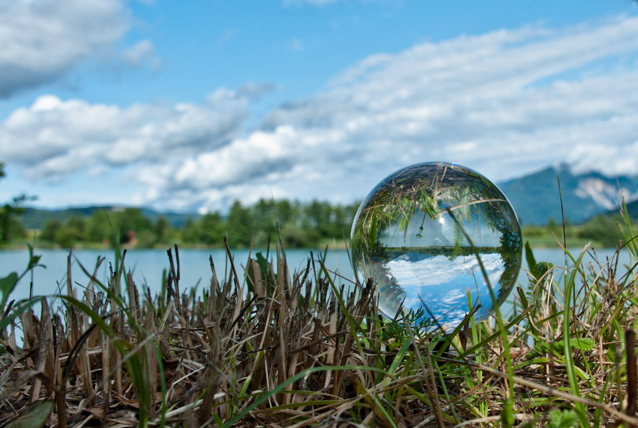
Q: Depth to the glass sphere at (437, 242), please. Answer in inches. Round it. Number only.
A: 8
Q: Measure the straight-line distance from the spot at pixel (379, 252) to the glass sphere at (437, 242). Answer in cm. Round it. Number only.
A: 3
